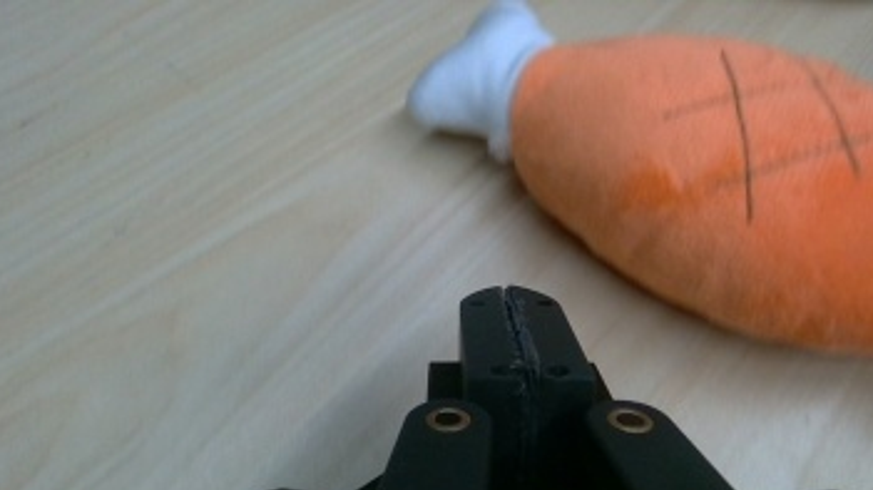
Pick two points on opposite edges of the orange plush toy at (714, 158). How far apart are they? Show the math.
Physical size ~ 7.0 cm
Endpoints: (676, 301), (746, 42)
Apparent size = sqrt((746 - 676)**2 + (301 - 42)**2) = 268 px
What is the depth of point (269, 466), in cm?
13.0
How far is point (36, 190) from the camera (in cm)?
16.4
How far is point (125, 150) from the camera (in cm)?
17.2
